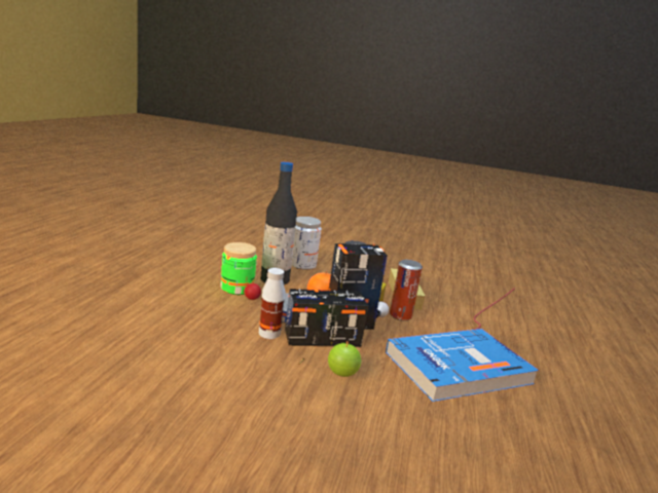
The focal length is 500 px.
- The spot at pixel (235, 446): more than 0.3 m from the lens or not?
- Yes
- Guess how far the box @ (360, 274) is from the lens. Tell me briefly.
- About 1.039 m.
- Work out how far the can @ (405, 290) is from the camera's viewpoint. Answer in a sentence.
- It's 1.125 m away.
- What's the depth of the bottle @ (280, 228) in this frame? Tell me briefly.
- About 1.196 m.
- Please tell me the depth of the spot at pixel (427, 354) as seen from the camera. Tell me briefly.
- Maybe 0.963 m.
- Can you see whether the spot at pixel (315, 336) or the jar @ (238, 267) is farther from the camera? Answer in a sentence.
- The jar @ (238, 267), it's more distant.
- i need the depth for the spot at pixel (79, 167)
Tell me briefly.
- Around 2.148 m.
